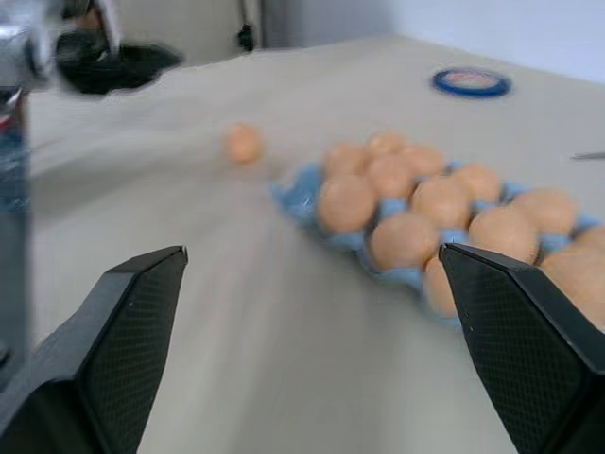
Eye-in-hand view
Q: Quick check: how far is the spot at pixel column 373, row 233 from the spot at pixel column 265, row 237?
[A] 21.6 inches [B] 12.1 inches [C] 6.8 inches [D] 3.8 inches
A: D
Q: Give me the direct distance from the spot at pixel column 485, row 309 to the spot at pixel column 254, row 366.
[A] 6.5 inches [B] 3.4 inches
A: A
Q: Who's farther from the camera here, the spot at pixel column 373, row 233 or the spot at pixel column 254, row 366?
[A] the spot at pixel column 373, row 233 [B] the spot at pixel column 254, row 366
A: A
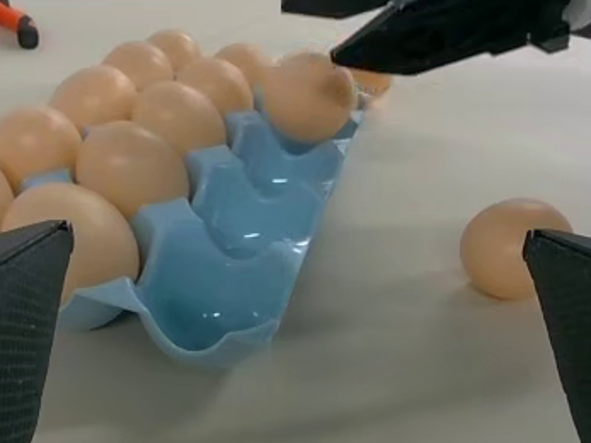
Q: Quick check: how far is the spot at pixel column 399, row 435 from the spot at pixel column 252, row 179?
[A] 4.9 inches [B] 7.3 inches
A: A
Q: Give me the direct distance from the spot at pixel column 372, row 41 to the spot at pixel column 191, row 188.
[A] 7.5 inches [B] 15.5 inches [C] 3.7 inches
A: C
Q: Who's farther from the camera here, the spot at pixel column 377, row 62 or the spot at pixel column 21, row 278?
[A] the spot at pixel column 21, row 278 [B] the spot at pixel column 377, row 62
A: B
